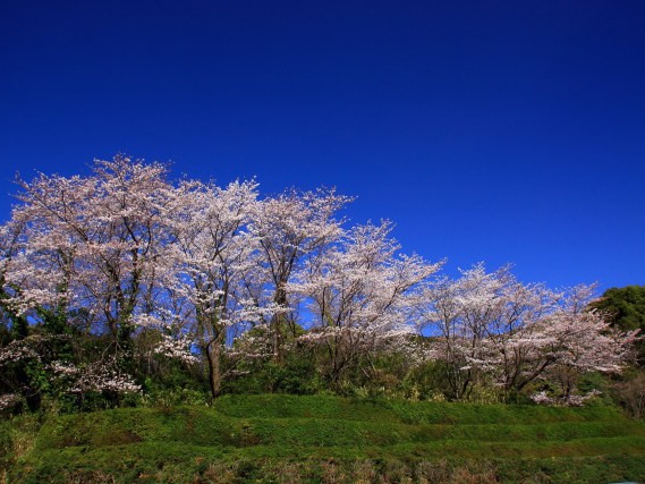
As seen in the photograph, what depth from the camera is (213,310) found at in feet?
45.8

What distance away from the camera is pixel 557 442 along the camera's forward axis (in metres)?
12.8

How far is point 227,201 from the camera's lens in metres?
15.1

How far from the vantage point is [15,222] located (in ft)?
47.2

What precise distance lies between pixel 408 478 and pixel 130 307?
8365 millimetres

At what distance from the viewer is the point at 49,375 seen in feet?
41.3

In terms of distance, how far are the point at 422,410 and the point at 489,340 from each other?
21.5ft

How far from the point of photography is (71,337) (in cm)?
1270

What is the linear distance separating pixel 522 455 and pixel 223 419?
7248 millimetres

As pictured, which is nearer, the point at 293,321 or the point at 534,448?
the point at 534,448

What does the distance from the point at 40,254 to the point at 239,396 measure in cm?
793

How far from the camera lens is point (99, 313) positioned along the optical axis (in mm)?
13242

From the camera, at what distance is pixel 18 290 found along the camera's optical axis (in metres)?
13.4

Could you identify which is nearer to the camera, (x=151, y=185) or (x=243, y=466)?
(x=243, y=466)

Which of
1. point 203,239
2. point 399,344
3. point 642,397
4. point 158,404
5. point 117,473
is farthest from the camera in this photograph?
point 642,397

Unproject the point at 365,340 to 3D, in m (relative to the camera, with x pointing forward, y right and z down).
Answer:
(16.01, 1.48, 3.40)

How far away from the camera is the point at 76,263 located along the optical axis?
546 inches

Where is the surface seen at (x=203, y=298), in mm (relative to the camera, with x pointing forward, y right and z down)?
(14234, -3653, 1741)

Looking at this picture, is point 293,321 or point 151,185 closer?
point 151,185

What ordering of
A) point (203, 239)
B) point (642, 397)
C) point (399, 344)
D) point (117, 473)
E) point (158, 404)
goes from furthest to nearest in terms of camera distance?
point (642, 397) → point (399, 344) → point (203, 239) → point (158, 404) → point (117, 473)

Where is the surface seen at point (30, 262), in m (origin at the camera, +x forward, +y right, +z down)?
(14.14, -8.94, 0.63)

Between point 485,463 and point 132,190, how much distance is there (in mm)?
11306

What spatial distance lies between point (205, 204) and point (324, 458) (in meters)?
9.01
